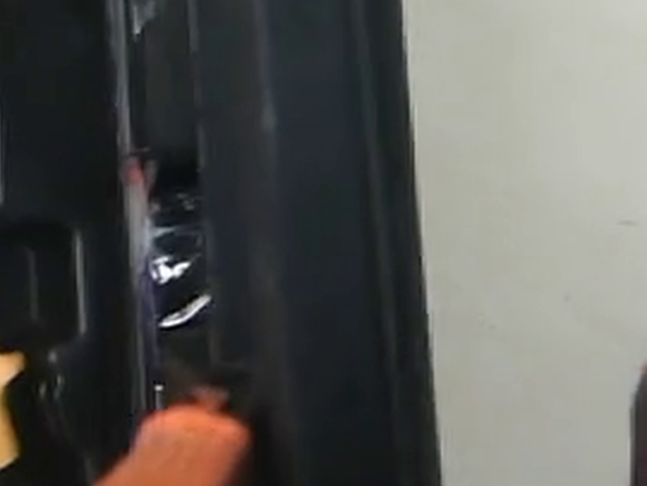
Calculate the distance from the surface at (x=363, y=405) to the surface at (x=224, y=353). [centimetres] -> 1.9
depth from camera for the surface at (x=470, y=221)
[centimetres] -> 38.8
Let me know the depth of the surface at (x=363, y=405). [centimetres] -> 9.2
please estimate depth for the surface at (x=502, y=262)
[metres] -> 0.395
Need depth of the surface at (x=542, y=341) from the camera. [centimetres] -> 40.3
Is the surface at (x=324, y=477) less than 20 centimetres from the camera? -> yes
